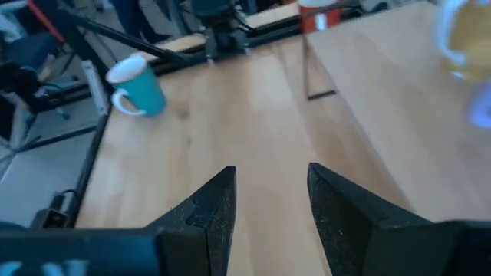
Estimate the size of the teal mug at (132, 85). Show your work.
True size ~ 13.5 cm
Opposite edges: (122, 60), (145, 115)
Size in pixels = sqrt((145 - 122)**2 + (115 - 60)**2) = 60 px
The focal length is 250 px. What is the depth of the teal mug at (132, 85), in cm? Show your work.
Depth = focal length * true size / size in pixels = 250 * 13.5 / 60 = 56.2 cm
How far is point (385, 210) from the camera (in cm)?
6.5
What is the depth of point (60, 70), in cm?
258.6
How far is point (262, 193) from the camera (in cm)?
41.2
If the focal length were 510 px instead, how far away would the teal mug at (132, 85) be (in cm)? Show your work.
Depth = focal length * true size / size in pixels = 510 * 13.5 / 60 = 114.8 cm
